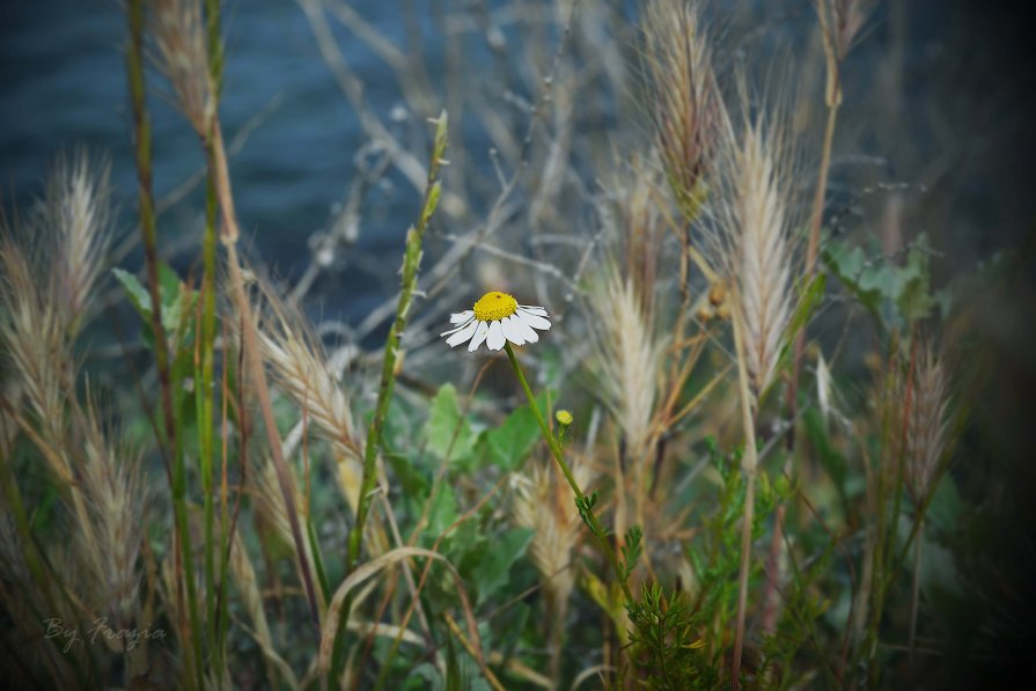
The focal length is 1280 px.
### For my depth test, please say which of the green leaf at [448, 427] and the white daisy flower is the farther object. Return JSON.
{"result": "green leaf"}

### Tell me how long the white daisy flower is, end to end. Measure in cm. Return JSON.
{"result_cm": 2.5}

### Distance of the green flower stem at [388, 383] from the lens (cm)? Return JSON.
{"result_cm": 31.0}

